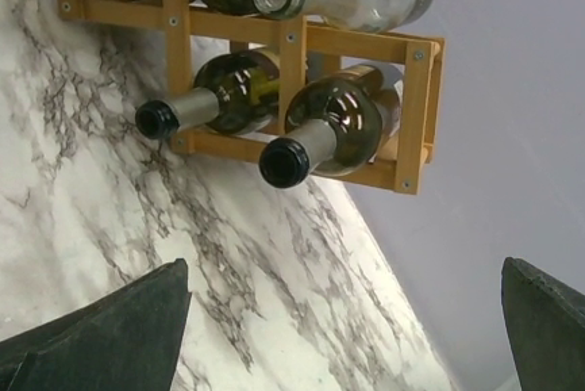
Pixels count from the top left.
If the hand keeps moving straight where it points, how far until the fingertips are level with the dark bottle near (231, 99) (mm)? 280
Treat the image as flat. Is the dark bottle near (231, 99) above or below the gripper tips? above
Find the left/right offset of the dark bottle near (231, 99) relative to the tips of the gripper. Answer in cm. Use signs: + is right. -10.6
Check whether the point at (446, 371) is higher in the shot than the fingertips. no
